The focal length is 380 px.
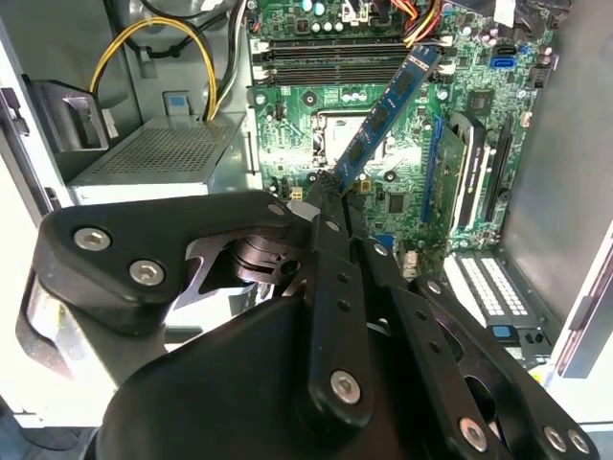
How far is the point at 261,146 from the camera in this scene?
0.353 metres

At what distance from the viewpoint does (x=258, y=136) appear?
0.348m

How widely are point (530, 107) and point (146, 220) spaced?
0.348 metres

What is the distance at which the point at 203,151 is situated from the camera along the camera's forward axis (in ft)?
0.863

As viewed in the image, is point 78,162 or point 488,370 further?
point 78,162

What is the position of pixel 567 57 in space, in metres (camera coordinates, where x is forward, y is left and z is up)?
(0.284, -0.198, 0.129)

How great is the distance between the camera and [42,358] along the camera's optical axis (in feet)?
0.262

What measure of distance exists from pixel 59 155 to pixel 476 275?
0.360 m

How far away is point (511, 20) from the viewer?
223mm

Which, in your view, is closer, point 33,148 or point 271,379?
point 271,379

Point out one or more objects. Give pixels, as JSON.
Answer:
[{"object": "ram", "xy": [383, 119]}]

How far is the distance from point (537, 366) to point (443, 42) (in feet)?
0.824

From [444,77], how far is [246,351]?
29.5 cm

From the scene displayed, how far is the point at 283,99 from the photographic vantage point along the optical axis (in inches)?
12.94

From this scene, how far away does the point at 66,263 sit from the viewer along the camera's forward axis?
0.218 ft

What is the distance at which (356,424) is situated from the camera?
61mm

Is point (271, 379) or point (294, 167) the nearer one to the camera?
point (271, 379)

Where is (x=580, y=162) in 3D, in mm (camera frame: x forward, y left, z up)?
(275, -202, 48)
